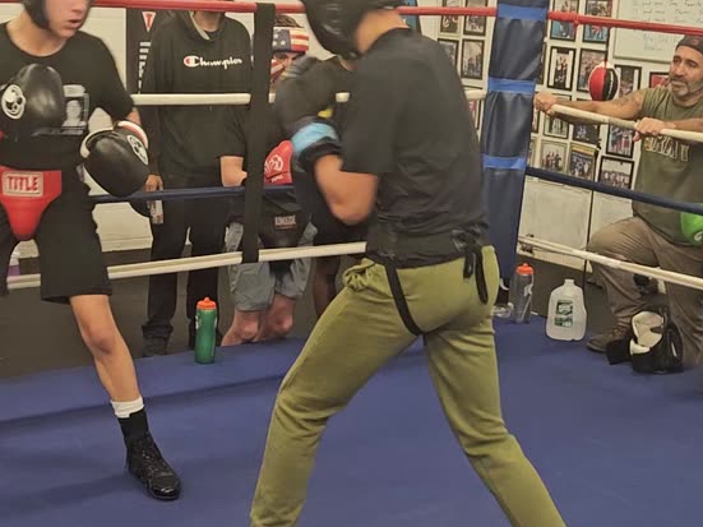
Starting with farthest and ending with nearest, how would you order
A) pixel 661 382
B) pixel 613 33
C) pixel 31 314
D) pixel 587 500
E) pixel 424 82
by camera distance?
pixel 613 33 > pixel 31 314 > pixel 661 382 > pixel 587 500 > pixel 424 82

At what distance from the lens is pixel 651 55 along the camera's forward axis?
6.86 m

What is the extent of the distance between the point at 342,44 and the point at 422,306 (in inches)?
19.6

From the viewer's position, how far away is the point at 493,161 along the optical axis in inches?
175

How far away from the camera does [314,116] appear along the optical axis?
7.89 feet

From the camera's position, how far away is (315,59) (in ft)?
8.63

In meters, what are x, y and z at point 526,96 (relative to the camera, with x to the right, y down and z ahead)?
(0.58, -0.56, 4.35)

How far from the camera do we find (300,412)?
8.16 ft

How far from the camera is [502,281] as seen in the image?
4.75 meters

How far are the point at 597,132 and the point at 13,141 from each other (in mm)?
4732

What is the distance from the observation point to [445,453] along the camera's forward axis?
11.2 feet

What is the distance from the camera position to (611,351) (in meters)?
4.36

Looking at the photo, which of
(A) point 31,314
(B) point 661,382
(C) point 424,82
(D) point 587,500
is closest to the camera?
(C) point 424,82

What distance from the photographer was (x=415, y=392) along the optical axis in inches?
155

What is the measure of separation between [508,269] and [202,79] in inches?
50.7

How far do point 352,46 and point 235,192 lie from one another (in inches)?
64.8

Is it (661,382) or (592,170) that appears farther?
(592,170)

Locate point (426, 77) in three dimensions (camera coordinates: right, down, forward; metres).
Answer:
(0.13, -0.33, 2.30)

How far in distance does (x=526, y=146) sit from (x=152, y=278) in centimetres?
145

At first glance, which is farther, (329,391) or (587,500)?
(587,500)

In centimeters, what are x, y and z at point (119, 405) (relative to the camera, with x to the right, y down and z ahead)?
(-56, 34, 312)

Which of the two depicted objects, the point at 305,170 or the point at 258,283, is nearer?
the point at 305,170

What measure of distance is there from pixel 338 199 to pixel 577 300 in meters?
2.50
